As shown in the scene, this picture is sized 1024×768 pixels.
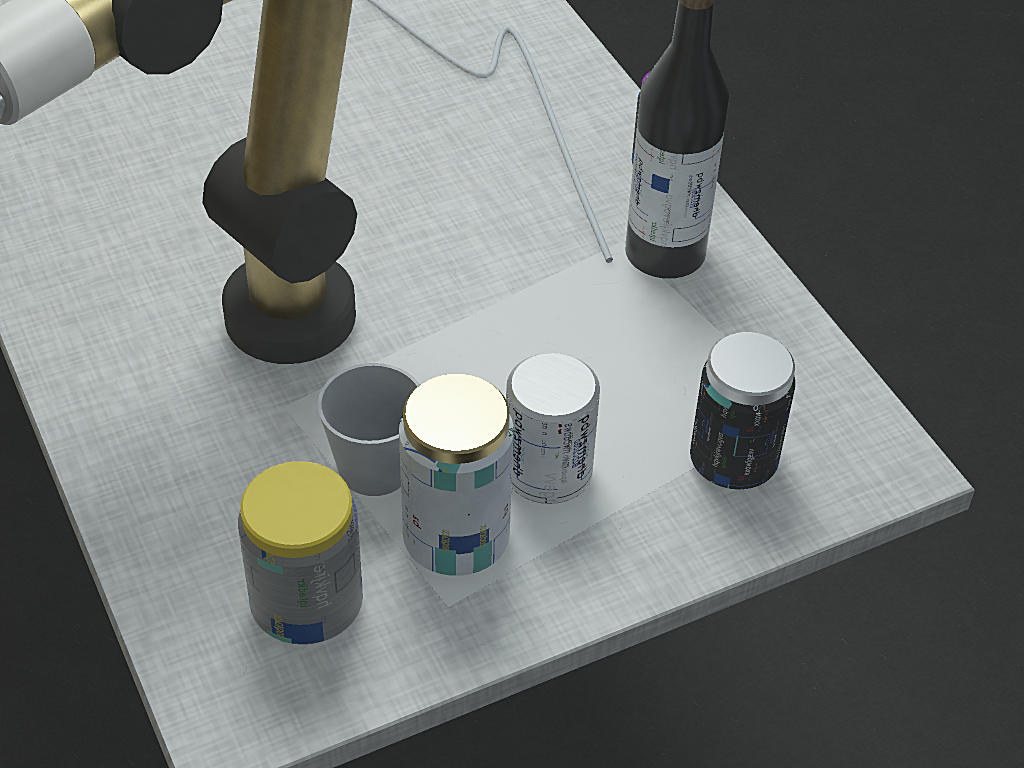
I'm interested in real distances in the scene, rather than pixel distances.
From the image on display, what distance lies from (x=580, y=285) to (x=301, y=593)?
46.1 centimetres

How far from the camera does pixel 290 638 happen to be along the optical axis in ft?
4.39

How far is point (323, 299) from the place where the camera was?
1547 mm

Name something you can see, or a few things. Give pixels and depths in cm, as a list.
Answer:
- cup (366, 417): 146.6 cm

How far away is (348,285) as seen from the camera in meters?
1.56

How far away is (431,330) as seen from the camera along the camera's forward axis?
1575mm

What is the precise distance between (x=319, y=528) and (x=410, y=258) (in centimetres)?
43.2

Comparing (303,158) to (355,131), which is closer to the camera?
(303,158)

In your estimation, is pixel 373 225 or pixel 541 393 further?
pixel 373 225

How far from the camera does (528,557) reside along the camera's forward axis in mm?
1410

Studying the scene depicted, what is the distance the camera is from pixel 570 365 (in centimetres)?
140.1

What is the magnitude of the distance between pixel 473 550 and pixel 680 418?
247 mm

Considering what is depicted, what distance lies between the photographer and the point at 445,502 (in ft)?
4.33

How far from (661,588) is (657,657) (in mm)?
855

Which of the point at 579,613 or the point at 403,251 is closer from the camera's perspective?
the point at 579,613

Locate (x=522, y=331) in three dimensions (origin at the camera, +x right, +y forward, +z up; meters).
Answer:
(0.009, 1.577, 0.047)

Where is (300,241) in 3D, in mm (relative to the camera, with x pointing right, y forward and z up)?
(-174, 1446, 117)

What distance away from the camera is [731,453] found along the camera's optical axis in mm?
1422
